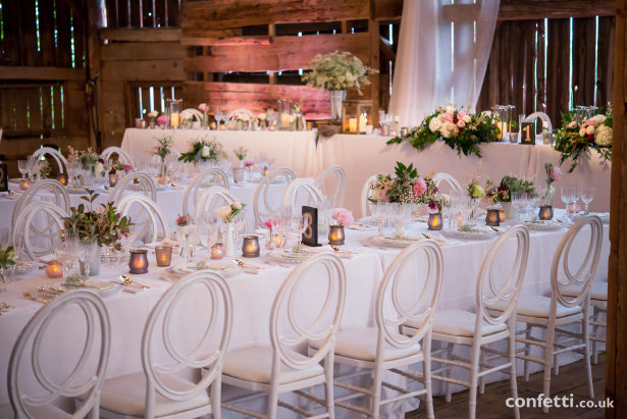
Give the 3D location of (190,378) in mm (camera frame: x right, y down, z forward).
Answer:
(-529, 726, 3510)

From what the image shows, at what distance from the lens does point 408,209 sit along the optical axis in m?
4.56

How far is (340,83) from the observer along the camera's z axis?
28.6 ft

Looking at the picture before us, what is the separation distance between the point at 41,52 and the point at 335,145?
693 centimetres

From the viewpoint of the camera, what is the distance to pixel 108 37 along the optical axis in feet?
43.2

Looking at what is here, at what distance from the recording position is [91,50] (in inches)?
525

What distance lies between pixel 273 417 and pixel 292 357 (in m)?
0.25

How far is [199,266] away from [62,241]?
2.03ft

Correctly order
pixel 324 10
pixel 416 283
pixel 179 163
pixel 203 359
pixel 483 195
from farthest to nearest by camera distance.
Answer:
pixel 324 10, pixel 179 163, pixel 483 195, pixel 416 283, pixel 203 359

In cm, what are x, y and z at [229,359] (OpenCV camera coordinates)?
(-35, 63, 346)

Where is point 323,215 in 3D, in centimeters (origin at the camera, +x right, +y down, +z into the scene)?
(6, 4, 477)

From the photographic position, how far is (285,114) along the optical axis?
9.22 m

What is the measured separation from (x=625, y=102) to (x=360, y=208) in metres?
5.40

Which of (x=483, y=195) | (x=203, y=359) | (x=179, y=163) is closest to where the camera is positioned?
(x=203, y=359)

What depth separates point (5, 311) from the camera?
121 inches

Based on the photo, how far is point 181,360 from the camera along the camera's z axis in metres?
3.02

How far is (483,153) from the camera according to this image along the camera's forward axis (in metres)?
7.12

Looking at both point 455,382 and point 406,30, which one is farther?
point 406,30

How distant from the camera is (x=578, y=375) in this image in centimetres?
486

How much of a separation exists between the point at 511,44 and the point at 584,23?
83cm

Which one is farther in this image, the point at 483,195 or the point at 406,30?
the point at 406,30

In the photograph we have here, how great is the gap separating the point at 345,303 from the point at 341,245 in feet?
2.19

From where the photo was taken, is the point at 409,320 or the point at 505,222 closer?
the point at 409,320
